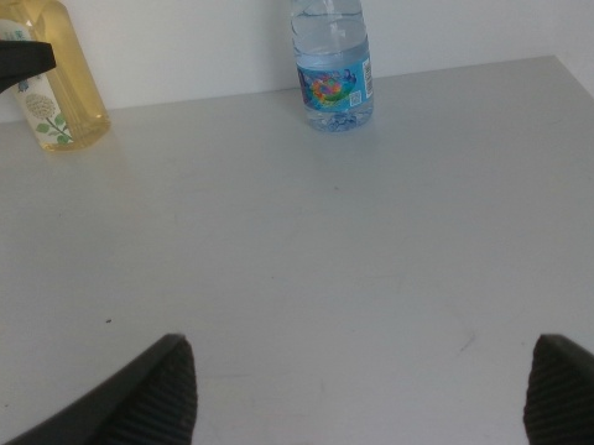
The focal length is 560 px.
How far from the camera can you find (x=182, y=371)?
109 mm

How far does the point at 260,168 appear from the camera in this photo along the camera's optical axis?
1.580 ft

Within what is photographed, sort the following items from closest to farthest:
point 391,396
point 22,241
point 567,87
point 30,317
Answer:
point 391,396, point 30,317, point 22,241, point 567,87

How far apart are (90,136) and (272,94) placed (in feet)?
0.63

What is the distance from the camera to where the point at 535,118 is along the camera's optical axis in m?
0.48

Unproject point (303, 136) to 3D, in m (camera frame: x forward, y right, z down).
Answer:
(0.519, 0.006, -0.080)

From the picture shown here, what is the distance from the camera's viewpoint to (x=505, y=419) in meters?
0.25

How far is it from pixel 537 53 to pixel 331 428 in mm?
488

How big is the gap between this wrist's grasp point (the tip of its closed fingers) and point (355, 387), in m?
0.17

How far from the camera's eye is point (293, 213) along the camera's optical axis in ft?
1.37

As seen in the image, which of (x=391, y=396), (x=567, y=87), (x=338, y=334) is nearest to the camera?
(x=391, y=396)

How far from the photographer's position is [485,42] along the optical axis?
0.58 meters

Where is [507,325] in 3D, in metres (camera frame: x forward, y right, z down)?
(0.298, 0.114, 0.056)

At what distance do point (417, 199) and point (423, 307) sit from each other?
0.11m

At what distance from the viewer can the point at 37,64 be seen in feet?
1.66

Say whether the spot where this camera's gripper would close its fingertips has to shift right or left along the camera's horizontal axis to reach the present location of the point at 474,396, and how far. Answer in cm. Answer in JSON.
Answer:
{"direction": "right", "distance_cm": 7.2}

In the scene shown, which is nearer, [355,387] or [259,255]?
[355,387]

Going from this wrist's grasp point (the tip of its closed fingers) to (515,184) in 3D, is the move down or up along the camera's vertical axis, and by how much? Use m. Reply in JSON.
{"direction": "up", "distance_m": 0.059}

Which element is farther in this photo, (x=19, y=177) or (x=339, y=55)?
(x=19, y=177)

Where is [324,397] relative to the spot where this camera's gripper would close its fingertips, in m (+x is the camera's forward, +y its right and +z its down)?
(0.163, 0.000, 0.056)

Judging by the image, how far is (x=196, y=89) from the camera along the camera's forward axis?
2.061ft

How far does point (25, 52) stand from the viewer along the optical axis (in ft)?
1.62

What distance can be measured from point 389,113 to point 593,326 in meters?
0.30

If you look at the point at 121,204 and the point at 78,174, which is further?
the point at 78,174

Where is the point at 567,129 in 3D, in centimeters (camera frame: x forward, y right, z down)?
(45.6, 22.6, -7.8)

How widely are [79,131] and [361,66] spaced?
287mm

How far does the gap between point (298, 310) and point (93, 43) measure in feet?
1.38
